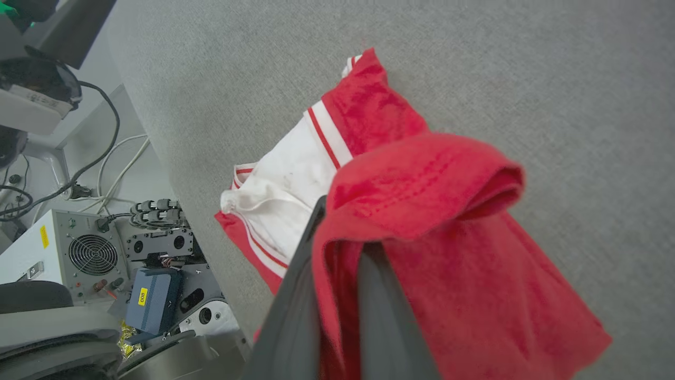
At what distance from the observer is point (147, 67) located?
0.333 metres

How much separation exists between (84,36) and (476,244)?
0.270m

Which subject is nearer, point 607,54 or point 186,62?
point 607,54

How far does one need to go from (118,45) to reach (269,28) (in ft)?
0.910

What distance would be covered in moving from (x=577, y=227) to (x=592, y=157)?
4.7 cm

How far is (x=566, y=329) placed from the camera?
134 mm

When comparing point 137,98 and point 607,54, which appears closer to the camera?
point 607,54

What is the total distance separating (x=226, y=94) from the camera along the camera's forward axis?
269 millimetres

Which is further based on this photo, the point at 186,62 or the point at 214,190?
the point at 186,62

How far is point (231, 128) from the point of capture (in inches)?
10.20

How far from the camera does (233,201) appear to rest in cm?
20.0

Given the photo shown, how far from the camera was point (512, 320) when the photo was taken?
5.42 inches

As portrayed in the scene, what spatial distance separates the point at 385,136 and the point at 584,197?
0.423ft

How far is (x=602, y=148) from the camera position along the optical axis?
0.517ft

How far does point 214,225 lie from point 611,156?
0.314 m

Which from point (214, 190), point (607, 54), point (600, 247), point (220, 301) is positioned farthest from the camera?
point (220, 301)

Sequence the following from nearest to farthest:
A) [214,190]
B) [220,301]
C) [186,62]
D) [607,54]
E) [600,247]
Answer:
1. [600,247]
2. [607,54]
3. [214,190]
4. [186,62]
5. [220,301]

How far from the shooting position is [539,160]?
166 millimetres

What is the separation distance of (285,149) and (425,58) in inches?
5.27

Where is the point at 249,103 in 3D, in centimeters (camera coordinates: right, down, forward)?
(-8.6, -8.2, 25.6)

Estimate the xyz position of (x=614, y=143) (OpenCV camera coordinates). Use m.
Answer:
(0.177, -0.027, 0.156)

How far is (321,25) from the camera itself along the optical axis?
0.248 meters

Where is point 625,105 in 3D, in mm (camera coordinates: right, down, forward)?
(191, -52, 160)
